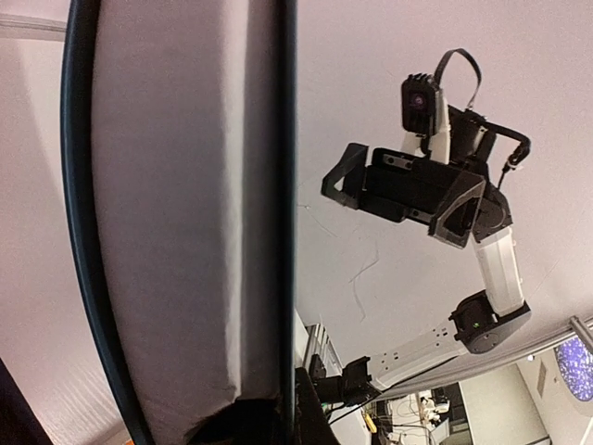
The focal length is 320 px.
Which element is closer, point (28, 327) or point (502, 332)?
point (28, 327)

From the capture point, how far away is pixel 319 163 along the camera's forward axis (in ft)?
2.10

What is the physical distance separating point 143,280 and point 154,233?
0.040 ft

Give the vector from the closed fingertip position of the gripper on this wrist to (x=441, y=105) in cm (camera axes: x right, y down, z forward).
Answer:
(13.6, -15.1, 15.3)

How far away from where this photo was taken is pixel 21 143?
221 mm

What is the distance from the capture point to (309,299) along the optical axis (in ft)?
2.47

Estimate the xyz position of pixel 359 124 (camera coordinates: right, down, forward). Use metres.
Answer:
(0.140, -0.183, 0.601)

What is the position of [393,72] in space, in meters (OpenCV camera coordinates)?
(0.205, -0.282, 0.551)

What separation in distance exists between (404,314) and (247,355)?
2.441ft

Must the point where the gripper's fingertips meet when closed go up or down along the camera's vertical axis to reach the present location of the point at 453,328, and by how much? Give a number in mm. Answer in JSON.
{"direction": "down", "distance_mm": 145}

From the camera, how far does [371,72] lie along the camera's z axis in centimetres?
56.1

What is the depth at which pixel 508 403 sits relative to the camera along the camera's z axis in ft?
11.37

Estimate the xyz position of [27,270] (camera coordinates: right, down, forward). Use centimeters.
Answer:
(-22.1, 4.5, 20.1)

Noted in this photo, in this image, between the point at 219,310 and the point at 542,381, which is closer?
the point at 219,310

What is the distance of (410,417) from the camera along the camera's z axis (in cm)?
247.0

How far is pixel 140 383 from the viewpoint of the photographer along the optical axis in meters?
0.07

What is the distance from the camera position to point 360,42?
1.786 feet

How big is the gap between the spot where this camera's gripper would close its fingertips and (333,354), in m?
0.79

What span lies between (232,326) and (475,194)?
0.24 m

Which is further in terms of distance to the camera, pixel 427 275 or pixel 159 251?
pixel 427 275

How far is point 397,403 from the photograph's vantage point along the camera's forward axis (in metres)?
2.75

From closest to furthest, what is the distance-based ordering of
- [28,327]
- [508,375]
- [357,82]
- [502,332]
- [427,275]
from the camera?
1. [28,327]
2. [502,332]
3. [357,82]
4. [427,275]
5. [508,375]

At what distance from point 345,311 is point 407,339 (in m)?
0.19

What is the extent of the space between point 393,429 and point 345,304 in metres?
2.69

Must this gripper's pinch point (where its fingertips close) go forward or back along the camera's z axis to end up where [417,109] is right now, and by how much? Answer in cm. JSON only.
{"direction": "forward", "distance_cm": 16.7}

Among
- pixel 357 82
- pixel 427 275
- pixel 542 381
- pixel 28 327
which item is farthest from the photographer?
pixel 542 381

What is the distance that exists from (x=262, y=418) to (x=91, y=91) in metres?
0.08
